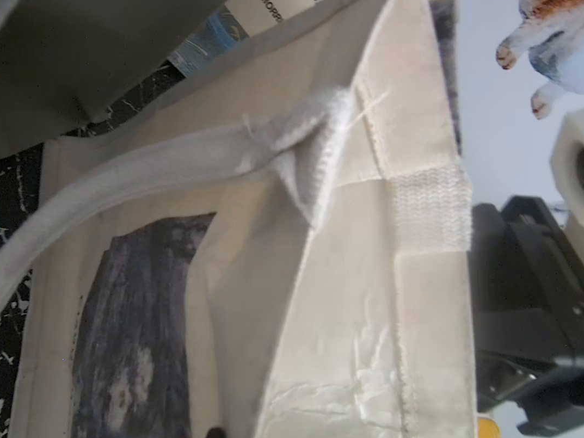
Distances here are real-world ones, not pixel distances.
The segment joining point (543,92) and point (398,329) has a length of 68 cm.
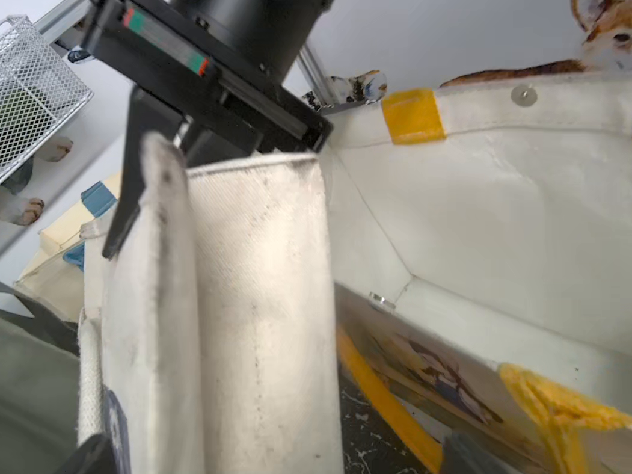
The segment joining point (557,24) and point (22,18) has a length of 71 cm.
